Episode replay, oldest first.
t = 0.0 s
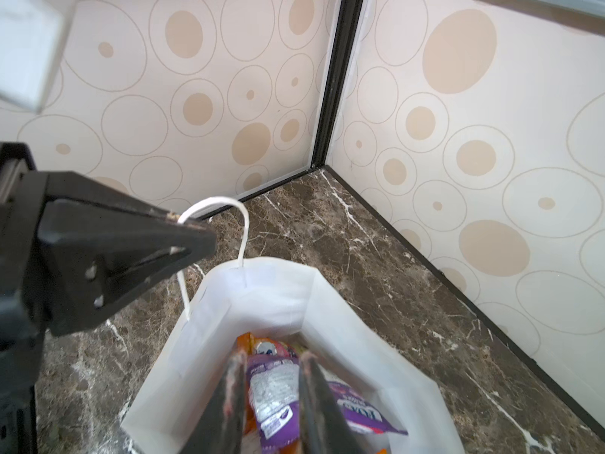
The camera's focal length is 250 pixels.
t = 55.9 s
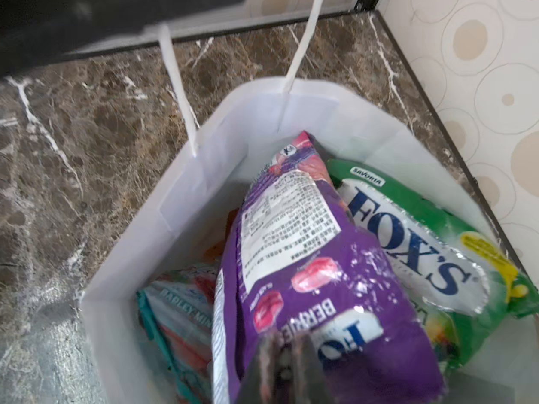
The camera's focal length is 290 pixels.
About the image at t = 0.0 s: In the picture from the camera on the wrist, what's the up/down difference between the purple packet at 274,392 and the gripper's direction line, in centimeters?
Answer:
Target offset 16.2 centimeters down.
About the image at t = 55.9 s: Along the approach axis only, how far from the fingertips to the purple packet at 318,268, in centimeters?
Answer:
The purple packet at 318,268 is 2.3 centimeters ahead.
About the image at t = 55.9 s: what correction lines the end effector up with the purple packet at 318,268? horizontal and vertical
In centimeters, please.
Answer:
About 1.5 centimeters right and 1.1 centimeters up.
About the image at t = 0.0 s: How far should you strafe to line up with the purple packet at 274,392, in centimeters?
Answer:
About 0.5 centimeters right, I think.
